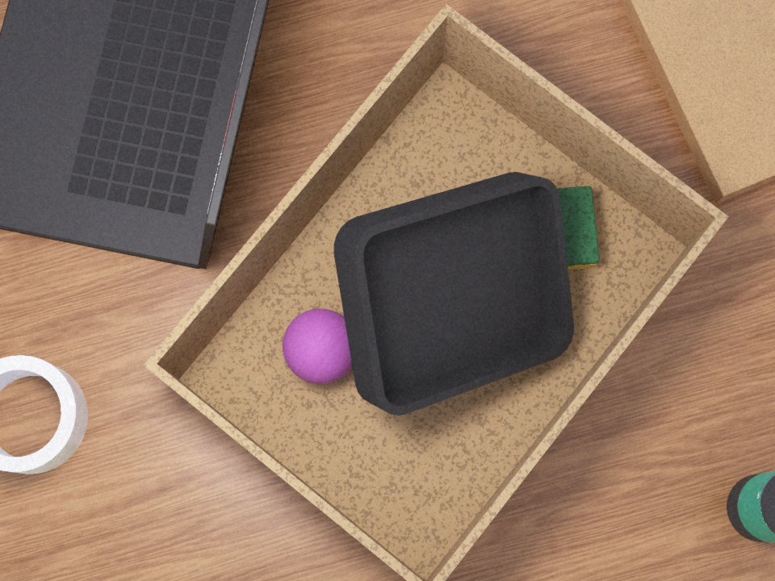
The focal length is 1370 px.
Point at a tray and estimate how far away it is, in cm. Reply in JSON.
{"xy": [454, 290], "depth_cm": 117.6}
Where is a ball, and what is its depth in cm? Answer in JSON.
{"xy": [317, 346], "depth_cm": 117.3}
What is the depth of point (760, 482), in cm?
112.8
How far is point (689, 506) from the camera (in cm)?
121.6
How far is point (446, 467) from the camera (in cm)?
122.0
